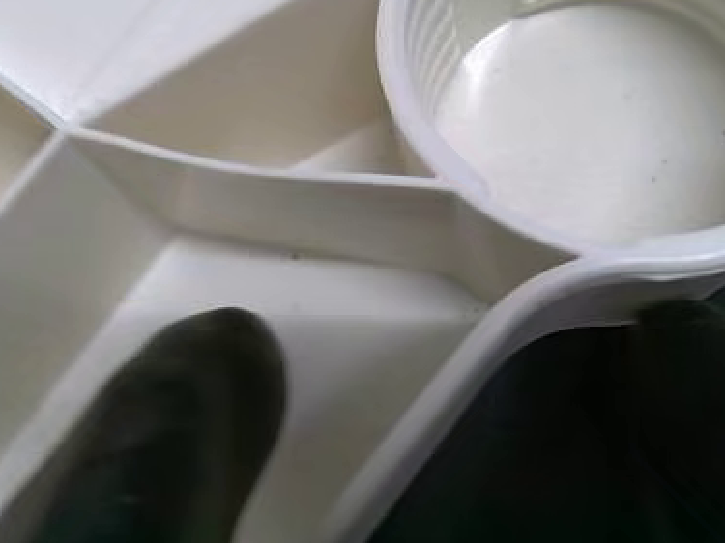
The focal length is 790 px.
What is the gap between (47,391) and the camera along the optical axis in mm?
112

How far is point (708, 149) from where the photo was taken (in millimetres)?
113

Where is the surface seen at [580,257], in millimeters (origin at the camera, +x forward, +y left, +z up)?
(81, -23, 1)

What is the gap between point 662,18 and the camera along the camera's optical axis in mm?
118

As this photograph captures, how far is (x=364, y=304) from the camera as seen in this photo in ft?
0.370

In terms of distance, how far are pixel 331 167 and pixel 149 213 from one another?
0.090 feet

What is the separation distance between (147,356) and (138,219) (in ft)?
0.118

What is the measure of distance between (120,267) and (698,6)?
9.4 centimetres

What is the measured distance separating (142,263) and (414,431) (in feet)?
0.185

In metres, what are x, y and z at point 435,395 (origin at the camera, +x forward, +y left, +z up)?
(0.085, -0.008, -0.013)

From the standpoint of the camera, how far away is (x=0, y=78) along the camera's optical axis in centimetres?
11.9

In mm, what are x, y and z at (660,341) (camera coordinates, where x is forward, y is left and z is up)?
(80, -31, -7)

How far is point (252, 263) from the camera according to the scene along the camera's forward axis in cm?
11.9

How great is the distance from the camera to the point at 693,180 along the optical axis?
0.366 feet

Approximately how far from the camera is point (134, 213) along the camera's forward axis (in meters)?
0.116

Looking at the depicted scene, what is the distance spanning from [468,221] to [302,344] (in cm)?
3.6

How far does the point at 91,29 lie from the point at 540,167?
7.4 centimetres

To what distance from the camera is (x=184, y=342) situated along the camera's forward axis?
0.088 m
